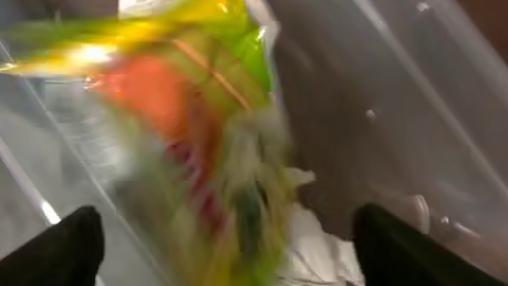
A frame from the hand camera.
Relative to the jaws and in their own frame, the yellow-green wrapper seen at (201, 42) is 9mm left, 25mm up and 80mm forward.
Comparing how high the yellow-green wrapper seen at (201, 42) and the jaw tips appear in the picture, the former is higher.
